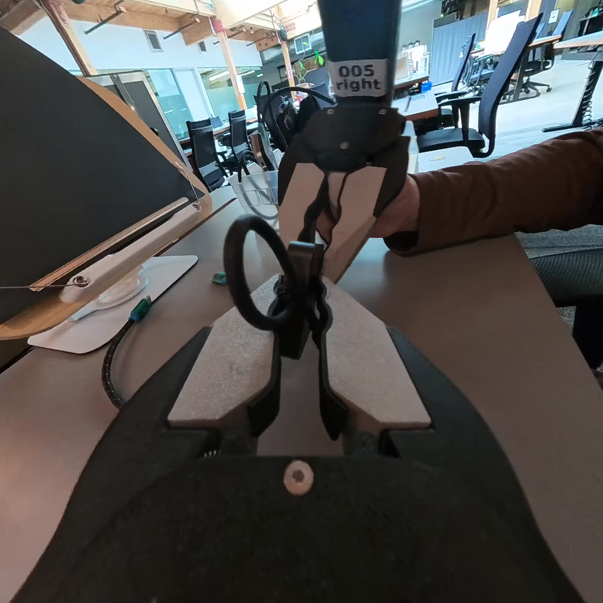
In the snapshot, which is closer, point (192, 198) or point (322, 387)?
point (322, 387)

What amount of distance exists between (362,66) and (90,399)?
360 mm

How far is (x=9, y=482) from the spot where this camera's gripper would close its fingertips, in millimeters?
282

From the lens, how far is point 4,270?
0.213m

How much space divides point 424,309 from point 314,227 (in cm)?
13.1

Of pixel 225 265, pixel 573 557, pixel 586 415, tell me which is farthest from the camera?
pixel 586 415

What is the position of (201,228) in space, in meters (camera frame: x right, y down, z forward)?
(-0.231, -0.169, 0.585)

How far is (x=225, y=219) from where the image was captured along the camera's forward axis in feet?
1.973

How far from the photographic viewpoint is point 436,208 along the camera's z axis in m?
0.282

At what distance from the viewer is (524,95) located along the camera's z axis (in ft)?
14.836

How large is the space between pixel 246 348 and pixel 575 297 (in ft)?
1.293

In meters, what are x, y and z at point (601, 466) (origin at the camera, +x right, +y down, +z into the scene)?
(0.154, 0.085, 0.130)

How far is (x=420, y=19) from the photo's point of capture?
15.757ft

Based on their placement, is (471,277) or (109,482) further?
(471,277)

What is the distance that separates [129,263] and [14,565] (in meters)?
0.243

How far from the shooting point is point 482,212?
28.7 cm

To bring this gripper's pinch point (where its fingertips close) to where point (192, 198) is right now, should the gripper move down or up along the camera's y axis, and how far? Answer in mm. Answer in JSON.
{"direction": "up", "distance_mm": 142}

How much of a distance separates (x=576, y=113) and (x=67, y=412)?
442.3 centimetres

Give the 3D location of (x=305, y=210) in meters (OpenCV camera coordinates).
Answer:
(0.002, -0.062, 0.173)

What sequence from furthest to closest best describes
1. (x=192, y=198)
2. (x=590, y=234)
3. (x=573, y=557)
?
(x=590, y=234)
(x=192, y=198)
(x=573, y=557)

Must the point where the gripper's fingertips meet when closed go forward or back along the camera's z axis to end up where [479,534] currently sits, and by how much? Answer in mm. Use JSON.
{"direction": "back", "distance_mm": 110}

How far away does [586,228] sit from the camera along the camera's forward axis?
142.4 centimetres

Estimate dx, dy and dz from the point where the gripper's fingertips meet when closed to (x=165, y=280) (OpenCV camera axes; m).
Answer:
(-0.220, -0.019, 0.257)

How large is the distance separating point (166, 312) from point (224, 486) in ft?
1.104

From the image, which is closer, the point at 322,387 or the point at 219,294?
the point at 322,387

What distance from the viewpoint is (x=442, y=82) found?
4614mm

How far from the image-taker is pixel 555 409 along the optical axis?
0.503 ft
